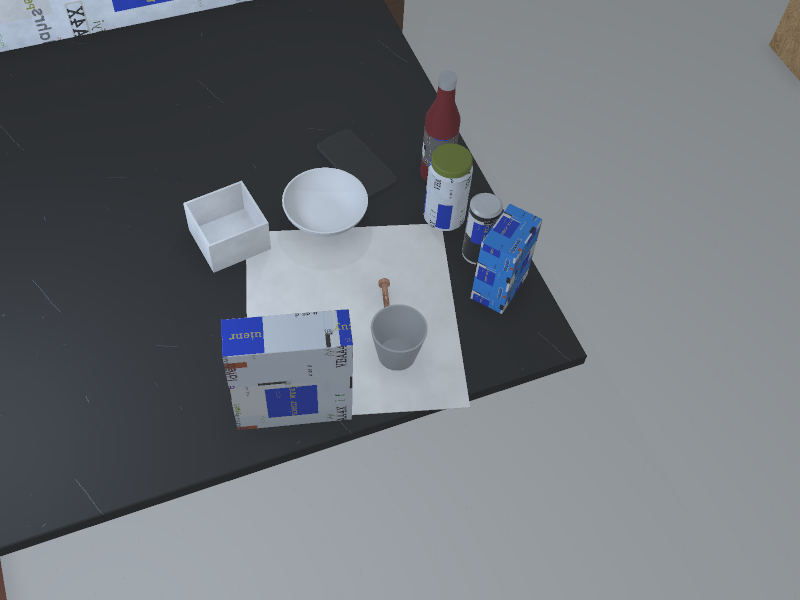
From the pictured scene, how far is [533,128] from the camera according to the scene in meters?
2.832

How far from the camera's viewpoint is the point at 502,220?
4.835 ft

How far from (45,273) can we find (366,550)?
944 millimetres

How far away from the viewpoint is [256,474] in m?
2.169

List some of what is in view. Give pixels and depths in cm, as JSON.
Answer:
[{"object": "box", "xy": [505, 258], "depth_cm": 144.4}, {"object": "can", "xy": [480, 223], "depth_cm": 151.8}]

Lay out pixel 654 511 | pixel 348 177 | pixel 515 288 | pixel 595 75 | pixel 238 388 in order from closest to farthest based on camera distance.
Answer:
pixel 238 388
pixel 515 288
pixel 348 177
pixel 654 511
pixel 595 75

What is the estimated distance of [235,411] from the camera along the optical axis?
1.366m

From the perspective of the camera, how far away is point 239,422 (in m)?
1.396

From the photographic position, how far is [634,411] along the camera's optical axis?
2.310 m

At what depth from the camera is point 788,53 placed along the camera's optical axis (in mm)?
3016

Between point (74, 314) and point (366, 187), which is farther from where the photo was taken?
point (366, 187)

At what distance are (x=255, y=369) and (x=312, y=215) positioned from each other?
1.469 feet

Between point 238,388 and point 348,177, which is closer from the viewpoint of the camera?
point 238,388

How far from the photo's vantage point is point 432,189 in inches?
61.90

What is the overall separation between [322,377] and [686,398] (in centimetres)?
131.5

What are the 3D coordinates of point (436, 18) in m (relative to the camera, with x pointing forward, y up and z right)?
(3.091, 0.923, 0.120)

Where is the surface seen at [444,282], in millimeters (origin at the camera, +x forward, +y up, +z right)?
(1588, 29, 75)

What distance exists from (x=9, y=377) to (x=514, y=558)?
1.159m
